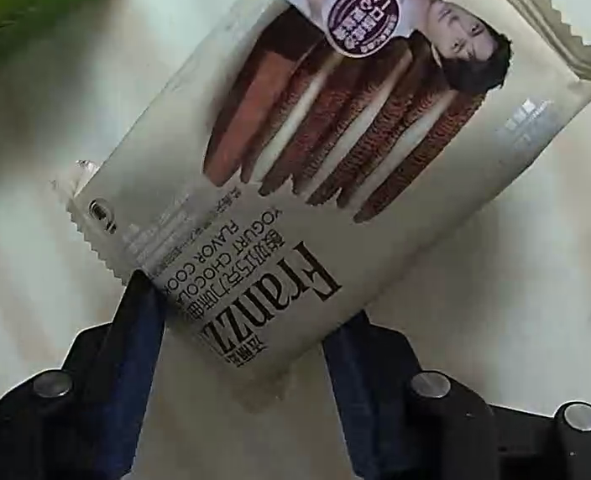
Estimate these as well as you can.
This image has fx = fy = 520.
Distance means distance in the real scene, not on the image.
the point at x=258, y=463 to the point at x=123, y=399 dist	92 millimetres
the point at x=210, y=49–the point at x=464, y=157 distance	48 millimetres
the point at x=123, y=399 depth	81 millimetres
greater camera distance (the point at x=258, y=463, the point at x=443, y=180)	The point at x=258, y=463
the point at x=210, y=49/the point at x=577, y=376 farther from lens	The point at x=577, y=376
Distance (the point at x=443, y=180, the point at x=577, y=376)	101 millimetres
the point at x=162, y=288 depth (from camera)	106 millimetres
